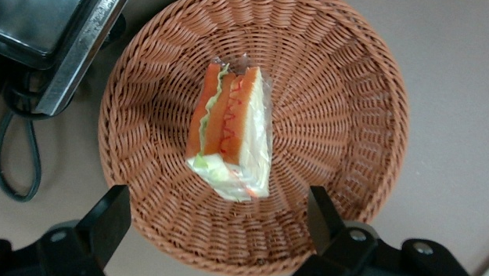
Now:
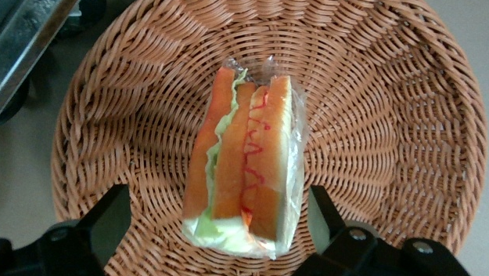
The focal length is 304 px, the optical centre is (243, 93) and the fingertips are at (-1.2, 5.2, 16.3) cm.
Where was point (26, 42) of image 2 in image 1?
[81, 58]
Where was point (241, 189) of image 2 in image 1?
[220, 139]
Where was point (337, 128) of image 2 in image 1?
[300, 103]
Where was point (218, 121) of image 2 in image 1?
[208, 101]
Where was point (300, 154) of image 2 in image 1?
[267, 120]
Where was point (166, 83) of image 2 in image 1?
[172, 77]
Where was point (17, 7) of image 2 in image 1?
[74, 36]
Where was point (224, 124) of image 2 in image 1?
[212, 102]
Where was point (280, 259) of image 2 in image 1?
[265, 203]
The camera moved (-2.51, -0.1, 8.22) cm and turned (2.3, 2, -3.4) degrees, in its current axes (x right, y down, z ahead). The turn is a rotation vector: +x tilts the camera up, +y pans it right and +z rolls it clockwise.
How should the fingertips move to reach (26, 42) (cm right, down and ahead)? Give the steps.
Same point in image 1: (81, 58)
Lens distortion: small
With the camera's turn undone = (81, 58) rotated by (-2.3, -2, 3.4) degrees = (70, 60)
Disparity in x = 70 − 26 = 44 px
Pixels from centre = 70 − 243 = -173 px
Depth = (focal length × move right − pixels from centre × move ahead) / disparity = (304 × (-2.51) − (-173) × 8.22) / 44 = (-763.04 − (-1422.06)) / 44 = 659.02 / 44 = 15.0 cm
Right of the camera ≈ -10.9 cm
Down from the camera ≈ -2.5 cm
From the fingertips = (right, down, depth) − fingertips = (-10.9, -2.5, 15.0) − (-1.2, 5.2, 16.3) = (-9.7, -7.7, -1.3) cm
Is that point where the fingertips would close? no
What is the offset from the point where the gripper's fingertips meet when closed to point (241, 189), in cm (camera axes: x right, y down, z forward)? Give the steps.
Same point in image 1: (220, 139)
Lens distortion: small
With the camera's turn undone = (220, 139) rotated by (-2.3, -2, 3.4) degrees = (206, 150)
Disparity in y = 150 − 189 = -39 px
Pixels from centre = 150 − 93 = 57 px
Depth = (focal length × move down − pixels from centre × move ahead) / disparity = (304 × (-0.1) − 57 × 8.22) / (-39) = (-30.4 − 468.54) / (-39) = -498.94 / (-39) = 12.8 cm
Right of the camera = (x − centre x) × depth / focal length = (241 − 243) × 12.8 / 304 = -0.1 cm
Down from the camera = (y − centre y) × depth / focal length = (189 − 93) × 12.8 / 304 = 4.0 cm
From the fingertips = (right, down, depth) − fingertips = (-0.1, 4.0, 12.8) − (-1.2, 5.2, 16.3) = (1.1, -1.2, -3.5) cm
Is that point where the fingertips would close? maybe
